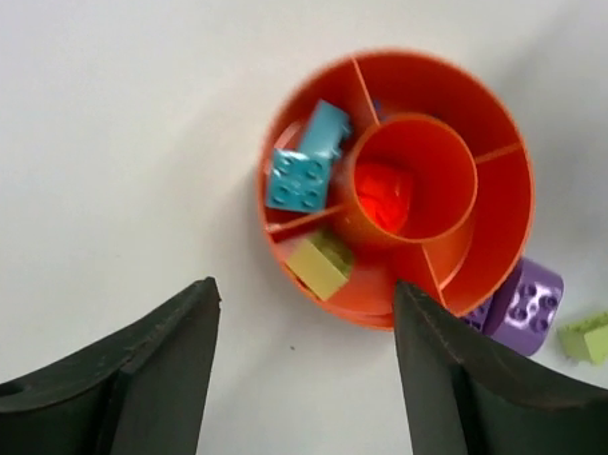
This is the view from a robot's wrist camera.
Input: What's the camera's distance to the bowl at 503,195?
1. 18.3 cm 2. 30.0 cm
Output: 2
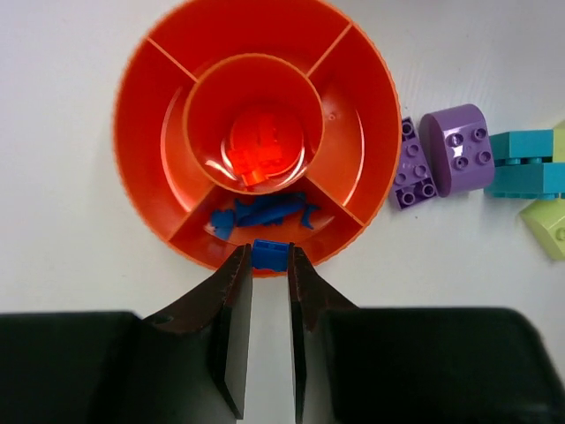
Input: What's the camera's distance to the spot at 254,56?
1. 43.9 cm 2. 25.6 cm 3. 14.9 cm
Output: 3
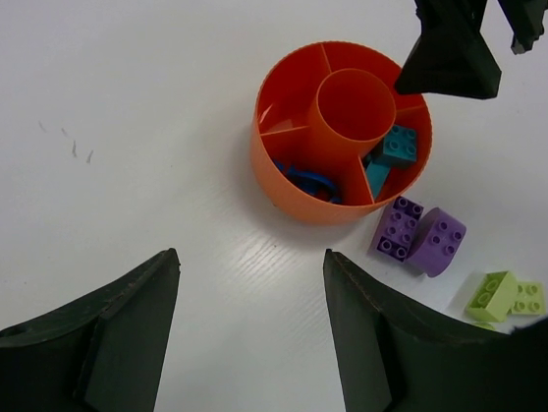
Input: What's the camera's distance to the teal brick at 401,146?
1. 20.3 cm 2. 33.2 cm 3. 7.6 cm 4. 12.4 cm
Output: 2
